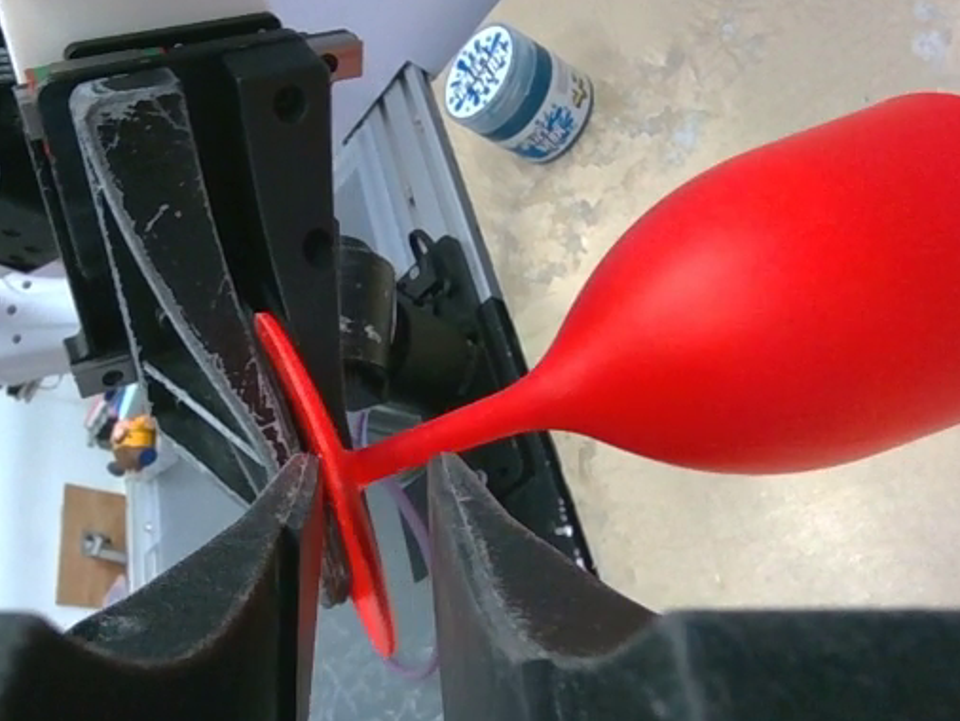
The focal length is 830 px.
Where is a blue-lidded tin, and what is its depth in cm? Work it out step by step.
Location: (516, 92)
Edges: (456, 57), (581, 132)
Apparent span = √((581 - 456)² + (132 - 57)²) = 146 px
True span ≈ 9.1 cm
Depth = focal length · true span / apparent span = 830 · 9.1 / 146 = 51.7 cm
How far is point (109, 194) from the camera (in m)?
0.169
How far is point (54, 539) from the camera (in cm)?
270.0
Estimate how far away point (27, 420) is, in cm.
282.5
